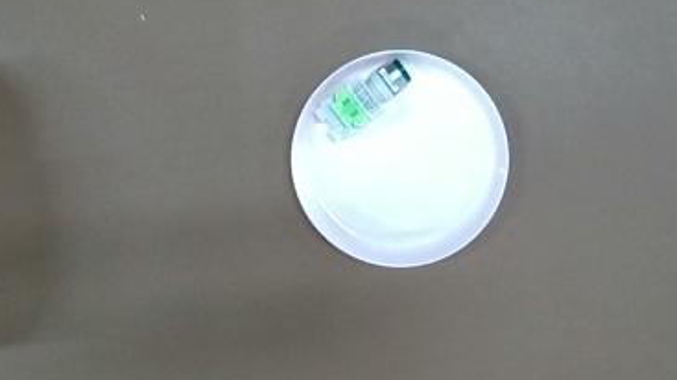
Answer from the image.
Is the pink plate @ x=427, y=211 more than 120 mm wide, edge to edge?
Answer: Yes
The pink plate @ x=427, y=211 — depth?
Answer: 62.2 cm, roughly.
